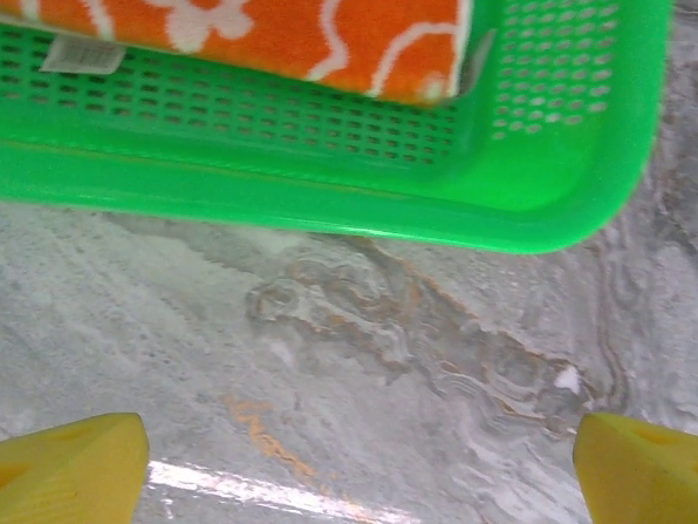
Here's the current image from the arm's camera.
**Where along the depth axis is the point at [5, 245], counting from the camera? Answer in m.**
It's about 0.218m away.

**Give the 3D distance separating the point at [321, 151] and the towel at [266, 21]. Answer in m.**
0.069m or so.

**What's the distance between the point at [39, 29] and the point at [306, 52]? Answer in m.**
Estimated: 0.122m.

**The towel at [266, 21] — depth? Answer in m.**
Looks like 0.210m.

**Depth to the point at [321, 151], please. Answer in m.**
0.252m.

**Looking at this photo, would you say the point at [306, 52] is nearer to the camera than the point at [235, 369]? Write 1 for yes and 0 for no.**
1

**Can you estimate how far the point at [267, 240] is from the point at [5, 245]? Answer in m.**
That's roughly 0.124m.

